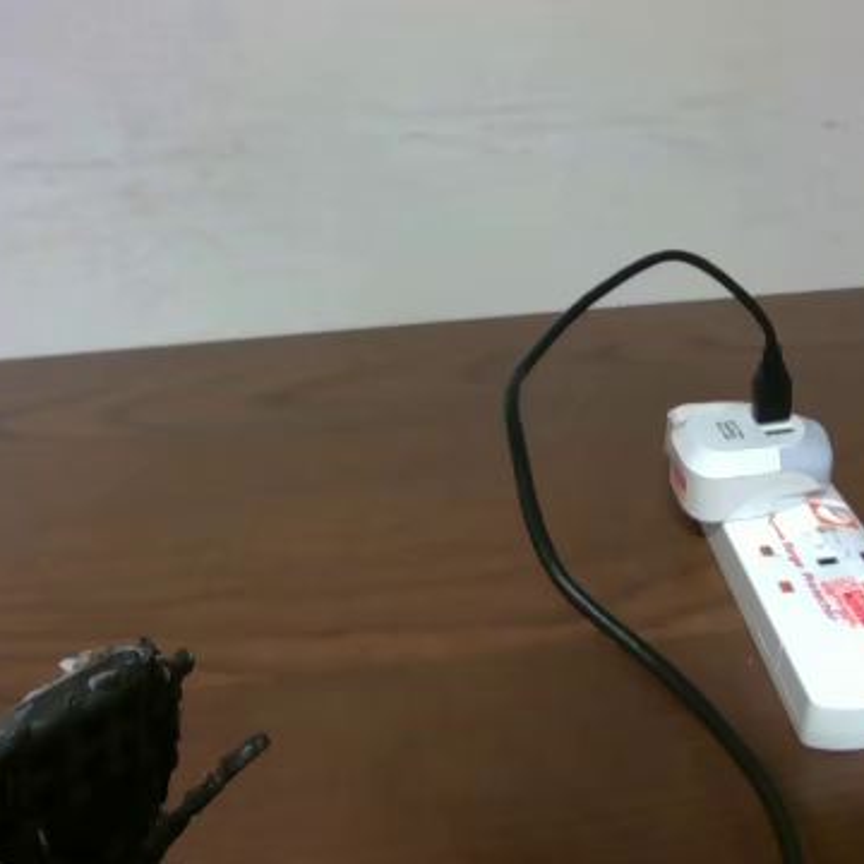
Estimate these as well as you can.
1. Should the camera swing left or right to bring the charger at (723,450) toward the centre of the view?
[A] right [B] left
[A]
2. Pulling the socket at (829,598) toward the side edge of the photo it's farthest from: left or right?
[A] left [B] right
[A]
